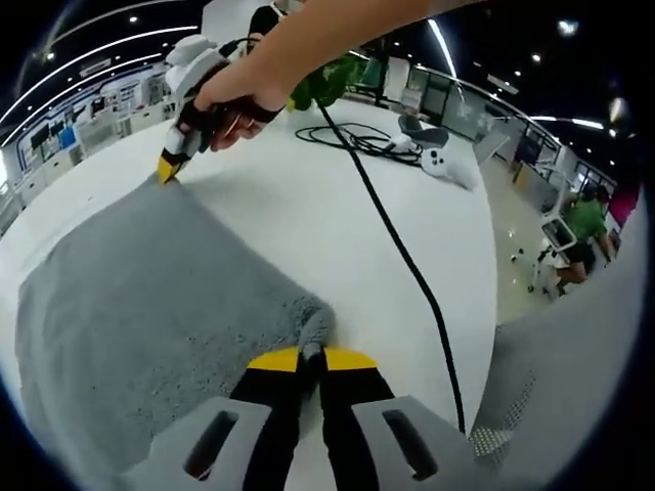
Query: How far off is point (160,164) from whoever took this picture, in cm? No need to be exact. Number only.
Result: 21
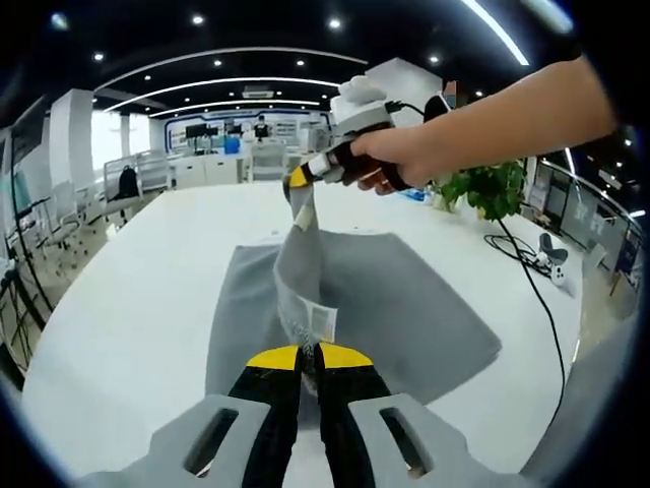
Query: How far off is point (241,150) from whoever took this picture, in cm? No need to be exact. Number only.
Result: 279
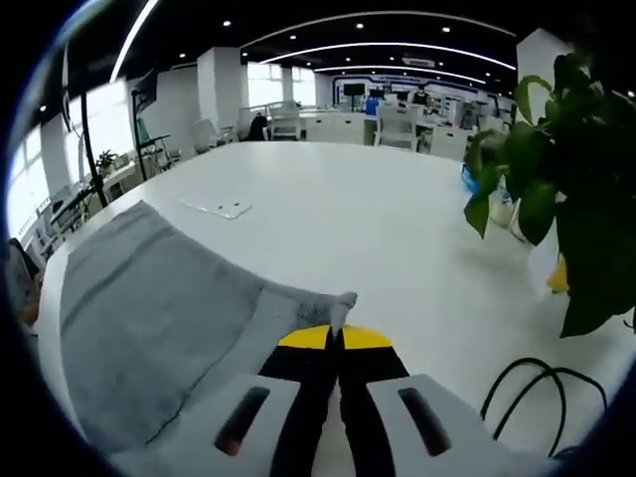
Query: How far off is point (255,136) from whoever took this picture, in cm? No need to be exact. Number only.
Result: 243
